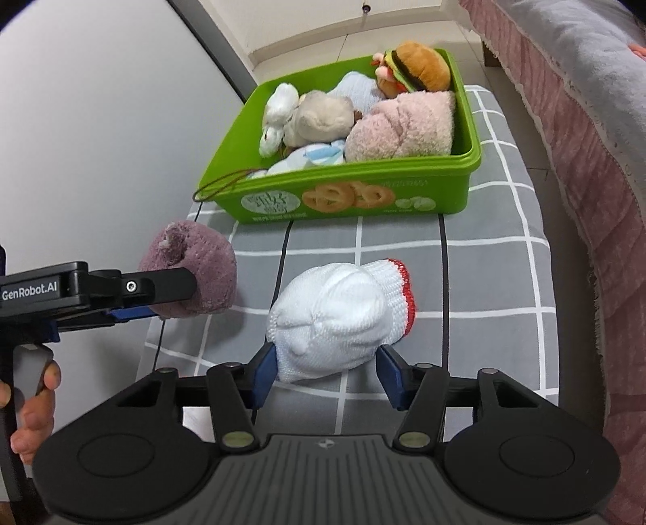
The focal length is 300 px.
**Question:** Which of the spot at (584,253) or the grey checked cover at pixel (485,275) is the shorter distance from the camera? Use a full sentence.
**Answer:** Weighing the spot at (584,253) against the grey checked cover at pixel (485,275) for camera distance, the nearer is the grey checked cover at pixel (485,275).

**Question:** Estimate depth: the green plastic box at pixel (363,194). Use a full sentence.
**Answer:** The camera sees the green plastic box at pixel (363,194) at a depth of 23.1 cm.

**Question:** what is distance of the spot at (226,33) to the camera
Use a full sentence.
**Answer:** From the lens, the spot at (226,33) is about 116.0 cm away.

